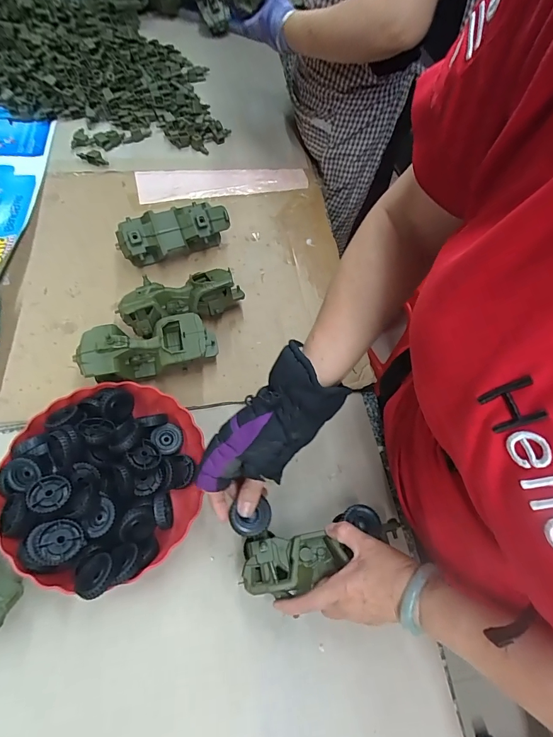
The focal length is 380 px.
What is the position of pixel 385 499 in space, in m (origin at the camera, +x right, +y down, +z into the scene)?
(0.148, 0.178, 0.516)

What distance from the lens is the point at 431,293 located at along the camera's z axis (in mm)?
225

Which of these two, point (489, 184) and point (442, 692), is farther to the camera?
point (442, 692)

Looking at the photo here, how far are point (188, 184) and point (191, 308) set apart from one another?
37.5 centimetres

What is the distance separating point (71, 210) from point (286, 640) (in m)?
0.808

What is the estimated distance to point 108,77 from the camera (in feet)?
3.033

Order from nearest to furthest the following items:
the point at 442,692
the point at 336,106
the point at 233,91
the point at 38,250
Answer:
the point at 442,692, the point at 38,250, the point at 336,106, the point at 233,91

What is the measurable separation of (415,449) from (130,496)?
329mm

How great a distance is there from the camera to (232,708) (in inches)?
16.31

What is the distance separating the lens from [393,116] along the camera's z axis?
2.567ft

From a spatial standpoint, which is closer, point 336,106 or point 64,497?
point 64,497

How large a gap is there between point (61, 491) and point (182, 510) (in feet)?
0.469

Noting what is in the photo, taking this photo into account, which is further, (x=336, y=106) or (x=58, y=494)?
(x=336, y=106)

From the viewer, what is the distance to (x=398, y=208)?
32.7cm

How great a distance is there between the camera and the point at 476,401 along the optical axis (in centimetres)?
19.5

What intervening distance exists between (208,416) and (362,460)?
231 mm

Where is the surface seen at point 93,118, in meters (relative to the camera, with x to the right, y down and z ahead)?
(-0.426, -0.583, 0.885)

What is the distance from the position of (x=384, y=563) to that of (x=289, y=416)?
0.176 metres

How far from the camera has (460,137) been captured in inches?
8.79

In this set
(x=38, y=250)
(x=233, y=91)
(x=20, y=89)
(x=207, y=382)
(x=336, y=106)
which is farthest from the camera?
(x=233, y=91)

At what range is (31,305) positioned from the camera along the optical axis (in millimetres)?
629

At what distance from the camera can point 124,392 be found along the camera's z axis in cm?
51.5

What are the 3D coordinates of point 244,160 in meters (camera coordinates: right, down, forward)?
(-0.078, -0.496, 0.909)
